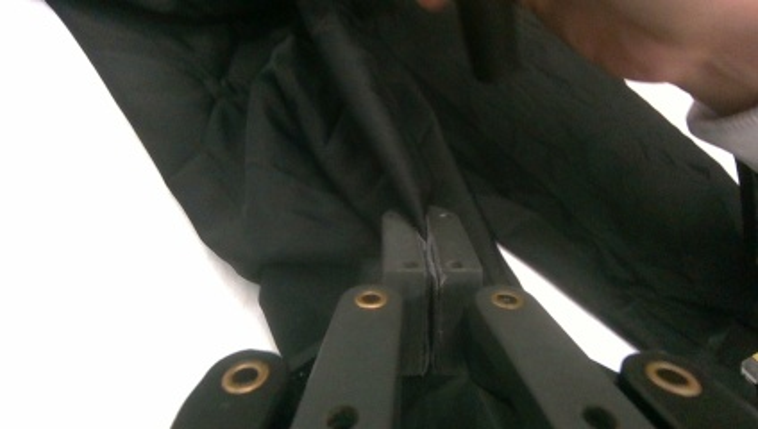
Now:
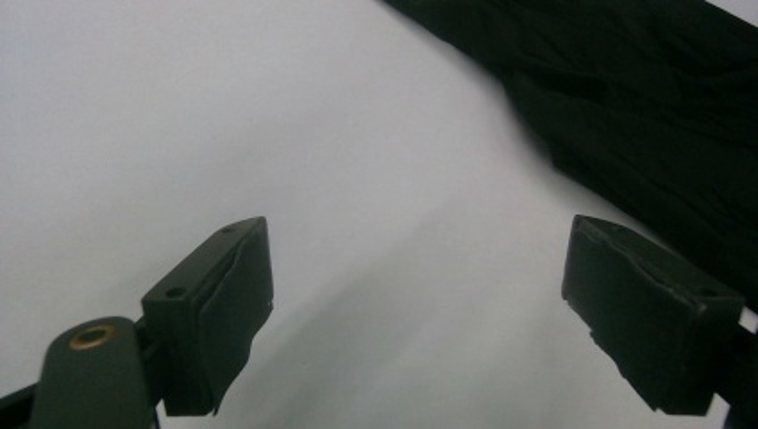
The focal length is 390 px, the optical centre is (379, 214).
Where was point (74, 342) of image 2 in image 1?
on the gripper
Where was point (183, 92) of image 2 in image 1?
out of view
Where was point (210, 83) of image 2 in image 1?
out of view
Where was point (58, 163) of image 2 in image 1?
out of view
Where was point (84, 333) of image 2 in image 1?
on the gripper
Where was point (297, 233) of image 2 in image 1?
out of view
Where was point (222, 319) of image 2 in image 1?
on the gripper
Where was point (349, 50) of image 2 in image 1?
out of view
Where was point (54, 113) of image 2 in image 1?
out of view
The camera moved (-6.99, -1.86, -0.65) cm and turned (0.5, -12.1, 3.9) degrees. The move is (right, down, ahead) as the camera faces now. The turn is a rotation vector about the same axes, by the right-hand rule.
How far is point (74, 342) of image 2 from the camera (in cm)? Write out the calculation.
Same point in image 1: it moves with the camera, so can't triangulate
Depth by eye ≈ 6.1 cm
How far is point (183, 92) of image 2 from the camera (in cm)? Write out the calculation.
Same point in image 1: out of view, so can't triangulate
Depth by eye ≈ 17.7 cm
